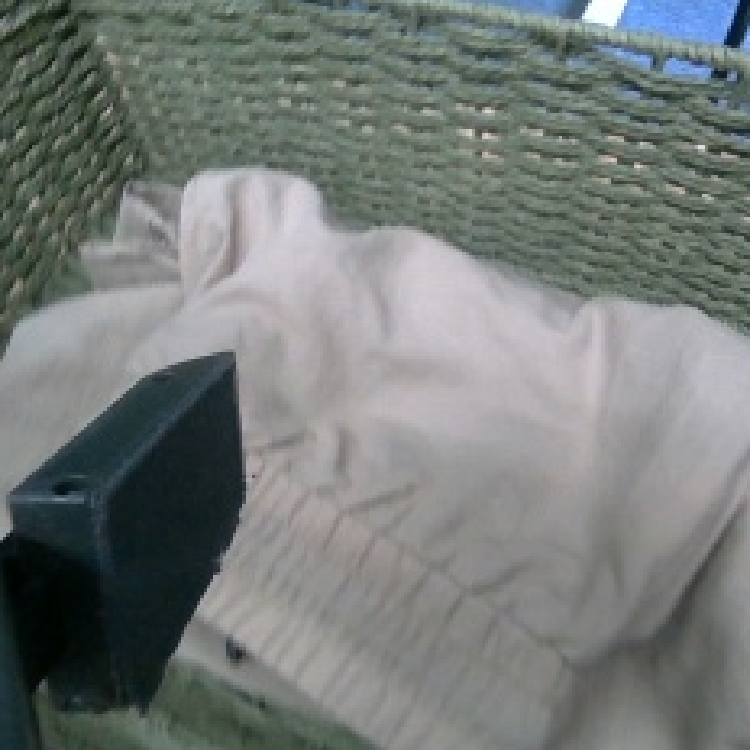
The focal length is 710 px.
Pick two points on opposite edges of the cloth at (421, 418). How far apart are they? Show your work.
Actual span ~ 16.4 cm
Opposite edges: (325, 710), (474, 258)
Span in pixels = sqrt((474 - 325)**2 + (710 - 258)**2) = 476 px
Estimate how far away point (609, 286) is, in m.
0.299
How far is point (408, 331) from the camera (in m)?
0.260
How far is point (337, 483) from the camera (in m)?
0.224
